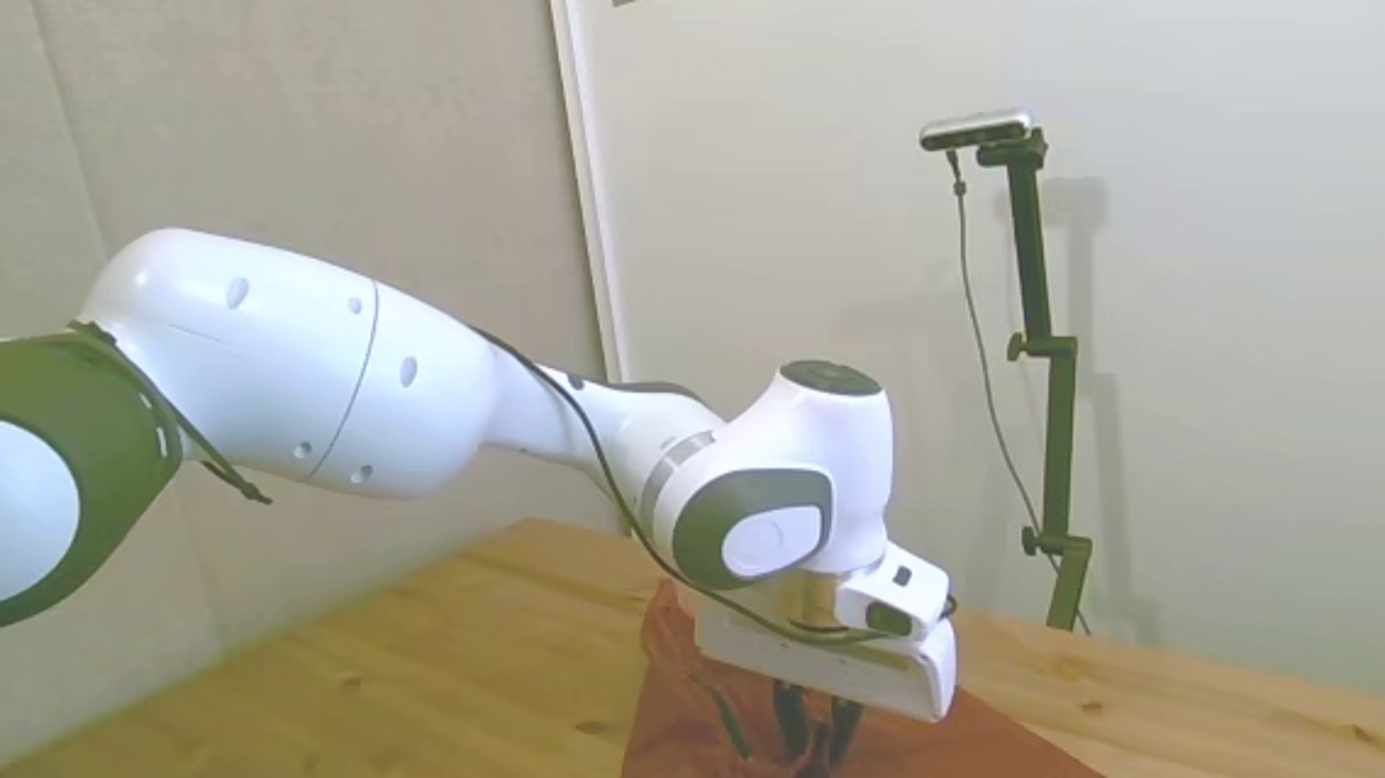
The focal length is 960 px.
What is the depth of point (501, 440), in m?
0.616
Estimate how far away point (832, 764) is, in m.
0.753
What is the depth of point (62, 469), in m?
0.347
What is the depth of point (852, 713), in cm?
72.4
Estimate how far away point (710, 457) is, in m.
0.594
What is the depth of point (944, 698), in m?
0.668
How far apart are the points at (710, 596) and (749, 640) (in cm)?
4.5
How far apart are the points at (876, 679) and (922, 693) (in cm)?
3.4
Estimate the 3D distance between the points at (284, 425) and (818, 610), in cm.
38.1
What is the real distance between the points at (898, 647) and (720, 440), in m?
0.205
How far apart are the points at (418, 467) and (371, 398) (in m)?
0.046
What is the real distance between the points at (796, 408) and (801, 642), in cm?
20.5
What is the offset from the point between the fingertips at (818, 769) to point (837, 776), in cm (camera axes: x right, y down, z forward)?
1.2, -0.2, -2.2
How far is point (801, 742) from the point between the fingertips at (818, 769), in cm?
3.0
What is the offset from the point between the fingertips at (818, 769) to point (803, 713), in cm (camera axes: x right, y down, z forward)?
-1.4, -5.0, -1.6
